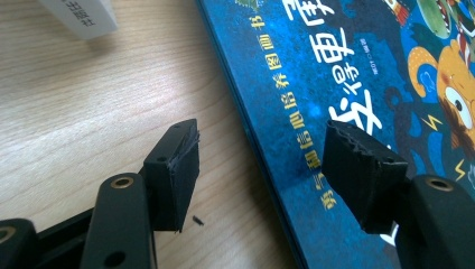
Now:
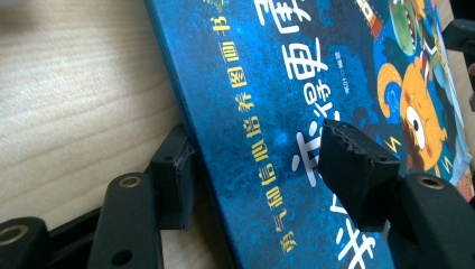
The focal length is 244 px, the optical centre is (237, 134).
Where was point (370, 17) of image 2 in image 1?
[394, 6]
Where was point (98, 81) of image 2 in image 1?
[160, 85]
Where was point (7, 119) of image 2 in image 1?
[102, 116]
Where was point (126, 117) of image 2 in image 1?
[183, 112]
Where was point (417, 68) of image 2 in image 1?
[454, 51]
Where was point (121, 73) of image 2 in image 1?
[177, 78]
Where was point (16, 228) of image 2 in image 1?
on the gripper
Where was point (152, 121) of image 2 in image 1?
[204, 115]
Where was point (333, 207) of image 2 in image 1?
hidden
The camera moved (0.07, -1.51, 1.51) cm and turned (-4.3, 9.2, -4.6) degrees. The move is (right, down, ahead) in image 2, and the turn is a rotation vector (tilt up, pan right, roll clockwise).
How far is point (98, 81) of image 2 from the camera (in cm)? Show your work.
Same point in image 1: (160, 85)
Lens distortion: small
Corrected for the turn = (160, 85) rotated by (4.3, -9.2, 4.6) degrees = (118, 53)
Shift in y = 53 − 81 = -28 px
Pixels from centre = 53 − 134 = -81 px
Depth = (focal length × move down − pixels from centre × move ahead) / shift = (244 × (-1.51) − (-81) × 1.51) / (-28) = (-368.44 − (-122.31)) / (-28) = -246.13 / (-28) = 8.8 cm
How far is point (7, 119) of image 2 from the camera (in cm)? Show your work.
Same point in image 1: (102, 116)
Lens distortion: small
Corrected for the turn = (102, 116) rotated by (4.3, -9.2, 4.6) degrees = (46, 80)
Shift in x = 46 − 7 = 39 px
Pixels from centre = 46 − 237 = -191 px
Depth = (focal length × move right − pixels from centre × move ahead) / shift = (244 × 0.07 − (-191) × 1.51) / 39 = (17.08 − (-288.41)) / 39 = 305.49 / 39 = 7.8 cm
